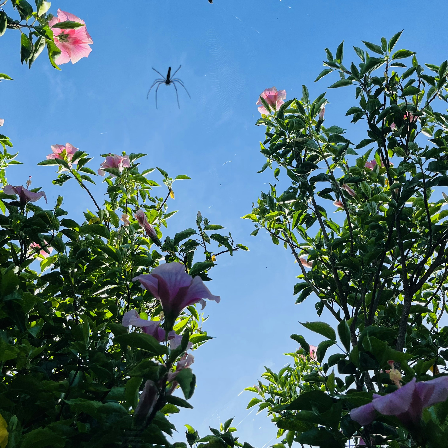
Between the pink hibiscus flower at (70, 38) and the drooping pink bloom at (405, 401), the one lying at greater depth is the pink hibiscus flower.
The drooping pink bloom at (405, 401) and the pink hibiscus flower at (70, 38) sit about 83.5 cm from each other.
